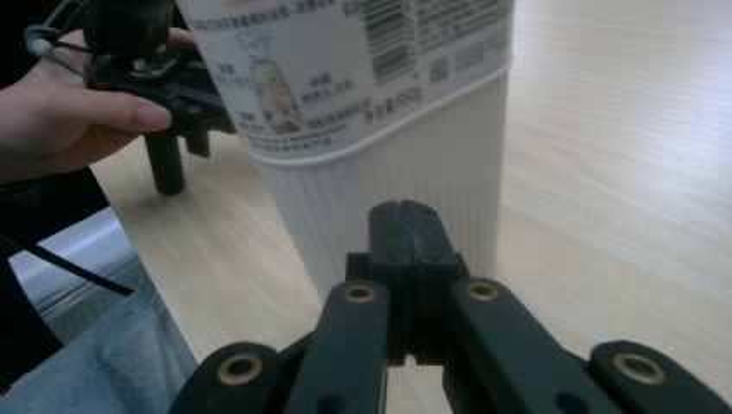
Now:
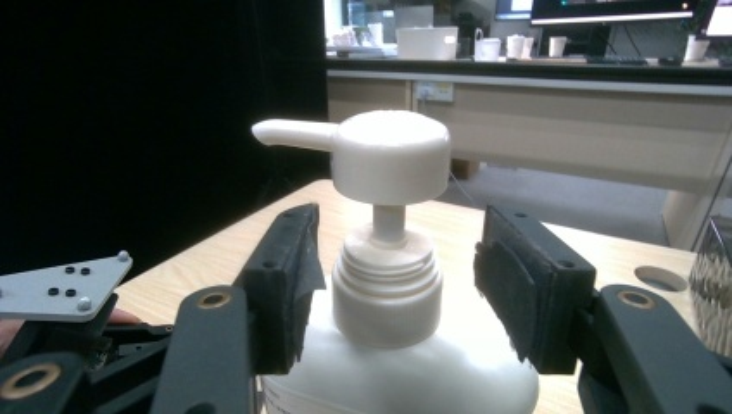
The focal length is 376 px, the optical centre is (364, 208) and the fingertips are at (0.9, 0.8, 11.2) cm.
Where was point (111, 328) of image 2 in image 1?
[174, 45]
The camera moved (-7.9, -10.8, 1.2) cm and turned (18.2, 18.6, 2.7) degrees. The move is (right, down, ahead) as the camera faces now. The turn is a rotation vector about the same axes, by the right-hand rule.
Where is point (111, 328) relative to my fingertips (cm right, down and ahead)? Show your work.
Match in image 1: (174, 45)
Lens distortion: small
With the camera's turn undone = (174, 45) rotated by (-18.2, -18.6, -2.7) degrees = (5, 165)
Disparity in y = 165 - 328 = -163 px
Pixels from centre = 165 - 208 = -43 px
Depth = (focal length · move down - pixels from centre · move ahead) / disparity = (376 · (-10.8) - (-43) · 1.2) / (-163) = (-4060.8 - (-51.6)) / (-163) = -4009.2 / (-163) = 24.6 cm
Right of the camera ≈ -16.8 cm
Down from the camera ≈ 8.0 cm
Offset = (right, down, depth) - fingertips = (-16.8, 8.0, 24.6) - (0.9, 0.8, 11.2) = (-17.7, 7.2, 13.4) cm
Between the fingers? no
